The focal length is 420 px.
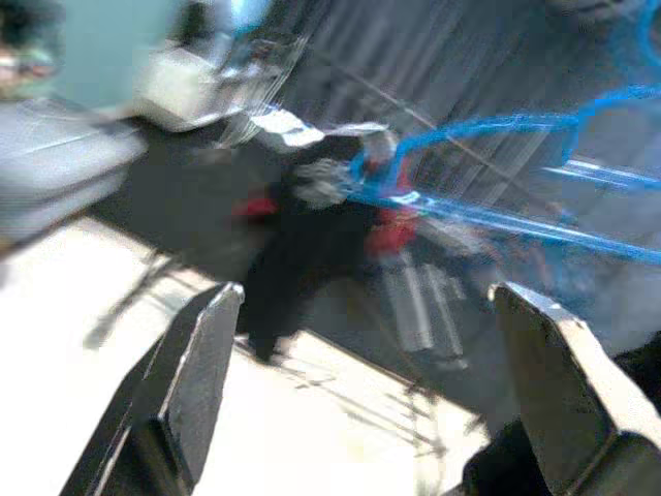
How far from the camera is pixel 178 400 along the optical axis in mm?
72

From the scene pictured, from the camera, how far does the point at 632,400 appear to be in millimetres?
68

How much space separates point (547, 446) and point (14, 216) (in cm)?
113.7

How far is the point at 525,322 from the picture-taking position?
9.4cm

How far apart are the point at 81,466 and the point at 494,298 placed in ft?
0.310

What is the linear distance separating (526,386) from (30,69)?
1.261 meters

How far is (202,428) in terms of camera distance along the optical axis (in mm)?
82

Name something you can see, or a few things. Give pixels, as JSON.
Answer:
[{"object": "clothes rack", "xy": [496, 219]}]

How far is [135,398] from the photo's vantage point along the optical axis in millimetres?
69

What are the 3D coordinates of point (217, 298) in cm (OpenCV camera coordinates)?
(-2.6, 1.1, 9.4)

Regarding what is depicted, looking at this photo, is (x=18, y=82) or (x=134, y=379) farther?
(x=18, y=82)

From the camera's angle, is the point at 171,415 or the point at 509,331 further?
the point at 509,331

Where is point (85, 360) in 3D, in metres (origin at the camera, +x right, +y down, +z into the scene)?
(-0.584, 0.266, 0.983)

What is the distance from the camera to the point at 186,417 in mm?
75

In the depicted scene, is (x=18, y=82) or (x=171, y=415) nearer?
(x=171, y=415)

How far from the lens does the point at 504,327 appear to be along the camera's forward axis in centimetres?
10.4

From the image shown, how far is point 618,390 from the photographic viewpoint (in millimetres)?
70
